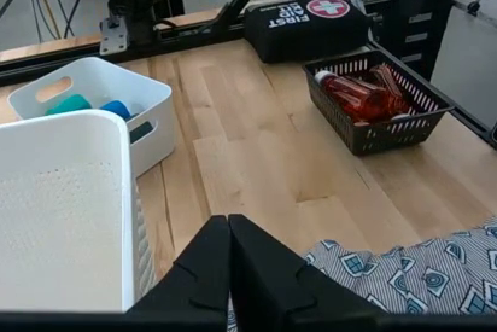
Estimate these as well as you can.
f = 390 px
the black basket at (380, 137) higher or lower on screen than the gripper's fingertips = Higher.
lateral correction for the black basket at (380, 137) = Right.
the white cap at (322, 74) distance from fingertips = 44.1 centimetres.
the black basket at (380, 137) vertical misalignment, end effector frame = Down by 6.6 centimetres.
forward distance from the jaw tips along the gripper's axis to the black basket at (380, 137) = 31.5 centimetres.
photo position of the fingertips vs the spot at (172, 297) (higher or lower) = Higher.
